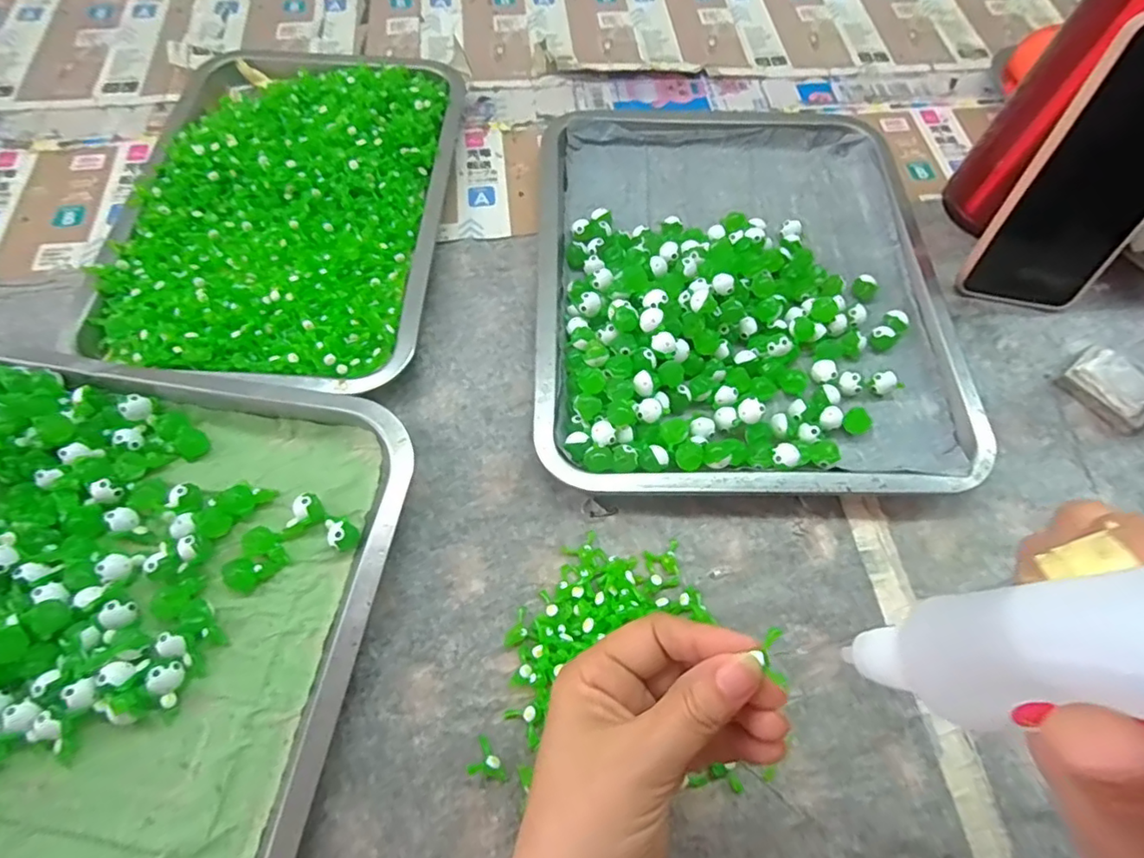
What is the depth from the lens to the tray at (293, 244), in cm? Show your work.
Edges: (300, 54), (237, 380)
Real size across the line of sight ≈ 23.1 cm
Size in pixels = sqrt((300 - 237)^2 + (380 - 54)^2) = 332 px
Focal length ≈ 580 px
Depth = focal length * real size / size in pixels = 580 * 23.1 / 332 = 40.4 cm
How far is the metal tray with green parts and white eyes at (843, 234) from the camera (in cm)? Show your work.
Edges: (534, 436), (996, 439)
Real size across the line of sight ≈ 30.9 cm
Size in pixels = sqrt((996 - 534)^2 + (439 - 436)^2) = 462 px
Depth = focal length * real size / size in pixels = 580 * 30.9 / 462 = 38.8 cm
